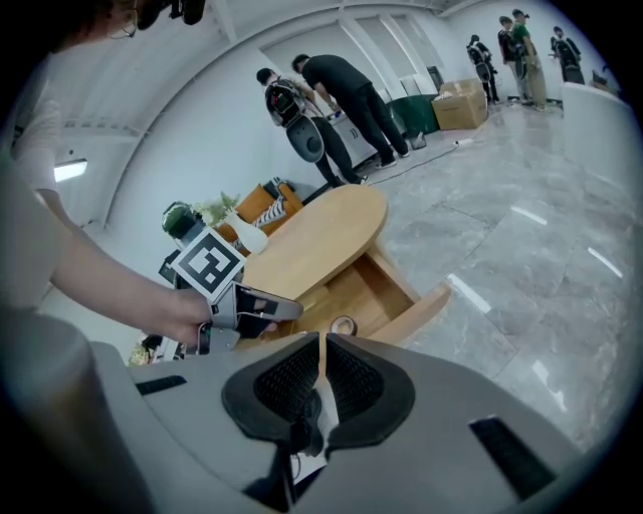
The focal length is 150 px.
- point <361, 229> z-depth: 316 mm
- point <281, 259> z-depth: 453 mm
- point <408, 277> z-depth: 647 mm
- point <372, 126> z-depth: 1265 mm
- point <392, 176> z-depth: 1369 mm
